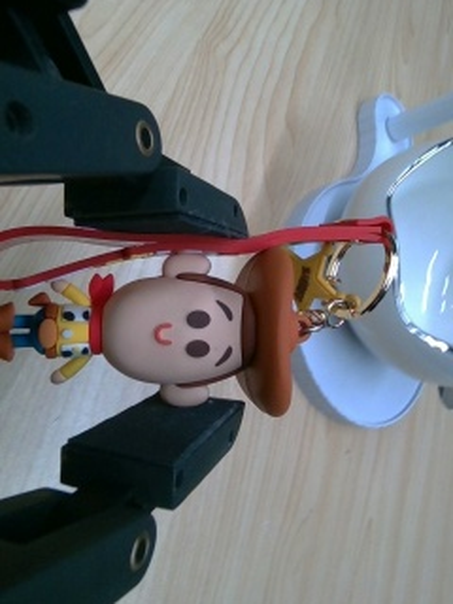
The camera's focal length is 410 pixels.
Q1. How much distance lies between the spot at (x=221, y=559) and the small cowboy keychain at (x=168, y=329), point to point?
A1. approx 17.0 centimeters

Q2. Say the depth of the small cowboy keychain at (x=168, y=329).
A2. It's roughly 8.5 centimeters from the lens.

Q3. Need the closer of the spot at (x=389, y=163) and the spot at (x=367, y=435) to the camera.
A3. The closer one is the spot at (x=389, y=163).

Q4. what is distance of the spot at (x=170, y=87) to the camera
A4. Maybe 20.9 centimeters.

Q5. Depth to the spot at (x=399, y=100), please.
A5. That's 32.6 centimeters.

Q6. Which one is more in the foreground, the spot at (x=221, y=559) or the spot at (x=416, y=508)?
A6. I'd say the spot at (x=221, y=559).

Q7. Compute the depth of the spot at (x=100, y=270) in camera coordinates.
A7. The depth is 17.8 centimeters.

